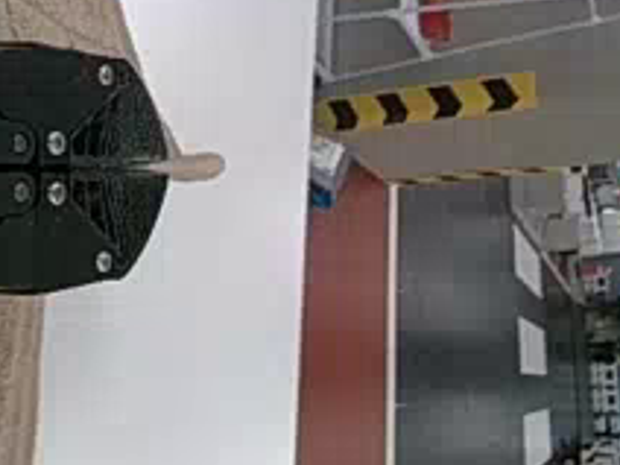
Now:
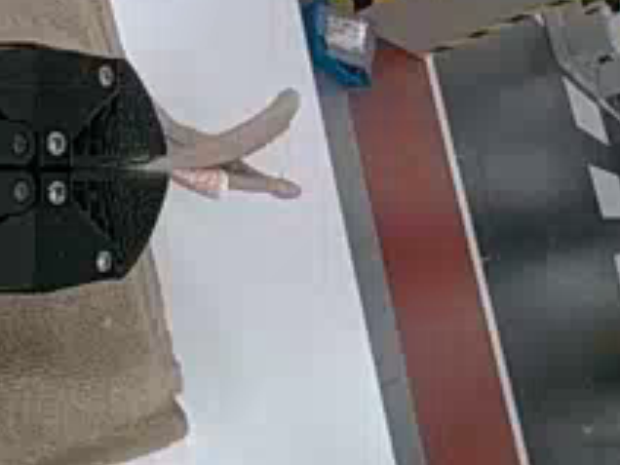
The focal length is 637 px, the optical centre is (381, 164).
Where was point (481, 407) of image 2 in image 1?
out of view
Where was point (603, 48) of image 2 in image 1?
[556, 205]
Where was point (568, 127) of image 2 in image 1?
[507, 274]
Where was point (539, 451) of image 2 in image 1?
out of view
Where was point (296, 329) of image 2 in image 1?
out of view
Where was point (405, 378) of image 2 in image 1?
out of view
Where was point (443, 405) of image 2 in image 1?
out of view
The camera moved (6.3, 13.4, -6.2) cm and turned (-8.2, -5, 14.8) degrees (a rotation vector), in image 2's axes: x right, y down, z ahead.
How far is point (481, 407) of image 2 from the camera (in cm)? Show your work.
Match in image 1: out of view, so can't triangulate
Estimated depth ≈ 261.7 cm
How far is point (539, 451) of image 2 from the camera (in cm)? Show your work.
Match in image 1: out of view, so can't triangulate
Estimated depth ≈ 304.6 cm
